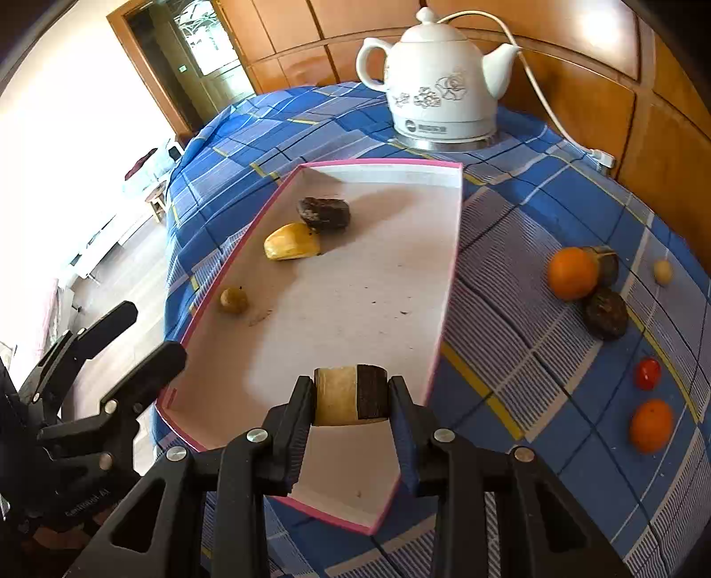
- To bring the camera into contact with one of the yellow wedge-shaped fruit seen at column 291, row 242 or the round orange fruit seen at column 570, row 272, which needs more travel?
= the yellow wedge-shaped fruit
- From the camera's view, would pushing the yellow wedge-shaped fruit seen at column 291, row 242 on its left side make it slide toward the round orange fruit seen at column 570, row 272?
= yes
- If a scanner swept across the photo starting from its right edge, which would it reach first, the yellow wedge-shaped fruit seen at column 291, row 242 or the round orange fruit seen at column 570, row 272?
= the round orange fruit
